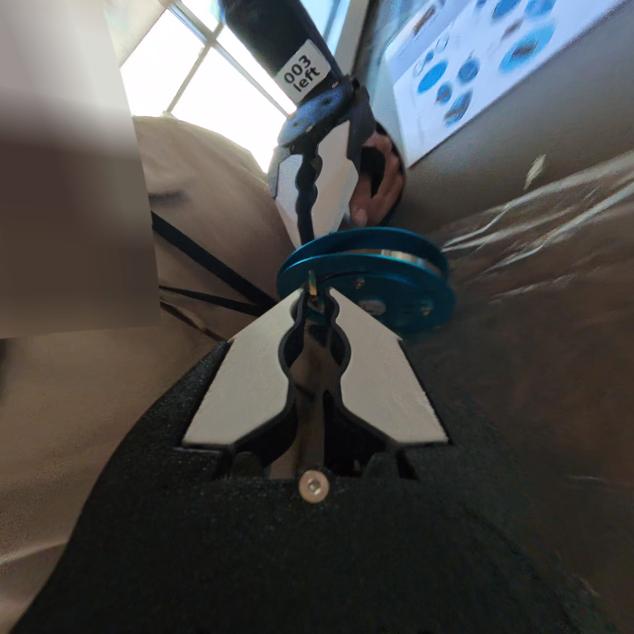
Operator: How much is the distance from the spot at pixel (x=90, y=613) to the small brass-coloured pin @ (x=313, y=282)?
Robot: approx. 13.2 centimeters
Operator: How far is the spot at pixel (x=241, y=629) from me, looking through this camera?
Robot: approx. 3.6 centimeters
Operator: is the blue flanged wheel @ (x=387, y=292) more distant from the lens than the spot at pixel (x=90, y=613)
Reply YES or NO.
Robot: YES
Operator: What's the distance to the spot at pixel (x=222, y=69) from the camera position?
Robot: approx. 217.3 centimeters
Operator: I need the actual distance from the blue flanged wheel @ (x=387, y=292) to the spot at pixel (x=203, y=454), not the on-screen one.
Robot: approx. 12.1 centimeters
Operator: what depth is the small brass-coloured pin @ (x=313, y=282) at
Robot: approx. 15.0 centimeters
